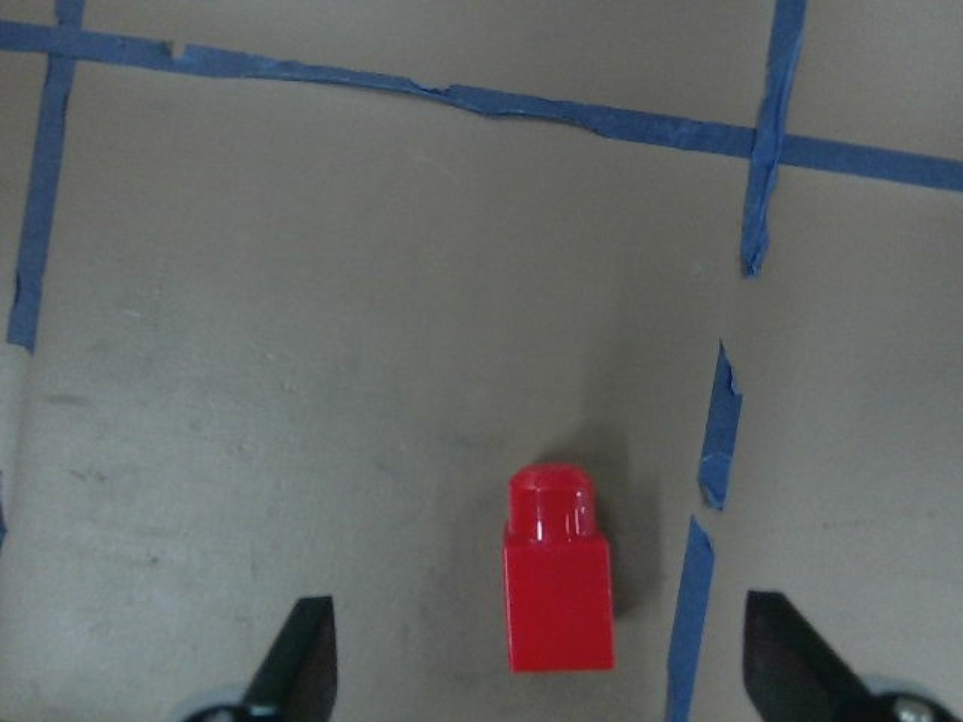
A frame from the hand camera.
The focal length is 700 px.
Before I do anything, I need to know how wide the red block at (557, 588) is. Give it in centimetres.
3 cm
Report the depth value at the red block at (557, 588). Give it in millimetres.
203 mm
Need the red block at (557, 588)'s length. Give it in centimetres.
6 cm
